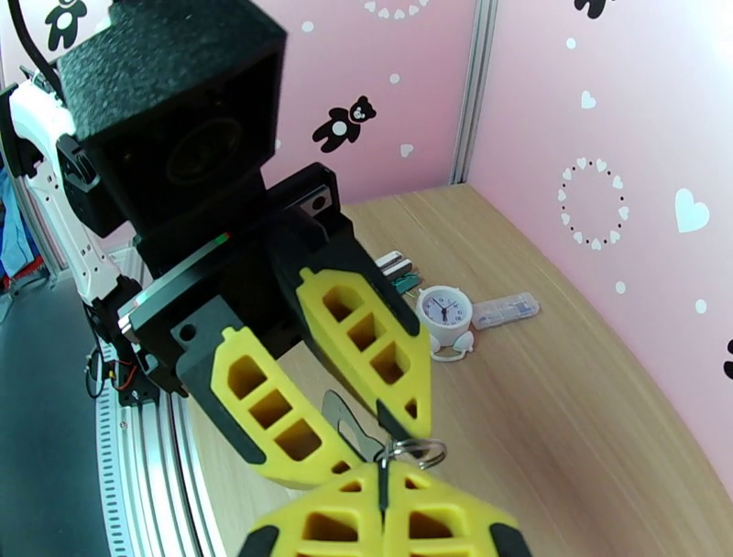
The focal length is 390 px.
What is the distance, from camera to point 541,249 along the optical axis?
76.8 centimetres

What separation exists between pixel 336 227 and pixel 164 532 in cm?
43.6

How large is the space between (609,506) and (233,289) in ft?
1.735

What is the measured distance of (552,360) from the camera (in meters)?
0.557

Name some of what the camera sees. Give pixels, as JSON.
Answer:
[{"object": "keyring", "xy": [419, 448]}]

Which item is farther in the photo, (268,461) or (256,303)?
(256,303)

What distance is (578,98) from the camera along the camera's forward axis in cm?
56.9

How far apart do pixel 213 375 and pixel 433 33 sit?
85.1cm

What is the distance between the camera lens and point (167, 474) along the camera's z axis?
15.26 inches

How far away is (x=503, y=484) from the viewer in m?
0.416

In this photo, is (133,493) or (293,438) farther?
(133,493)

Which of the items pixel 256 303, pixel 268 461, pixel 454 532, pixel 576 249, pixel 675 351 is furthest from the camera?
pixel 576 249

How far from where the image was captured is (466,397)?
0.506 metres

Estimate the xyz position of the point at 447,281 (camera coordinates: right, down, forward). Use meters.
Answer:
(0.115, -0.011, 0.665)

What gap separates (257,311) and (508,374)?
1.554 feet

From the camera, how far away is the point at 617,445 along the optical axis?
17.56 inches

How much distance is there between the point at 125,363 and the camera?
45.9 cm

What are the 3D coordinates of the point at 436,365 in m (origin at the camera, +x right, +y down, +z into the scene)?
(0.080, 0.110, 0.543)
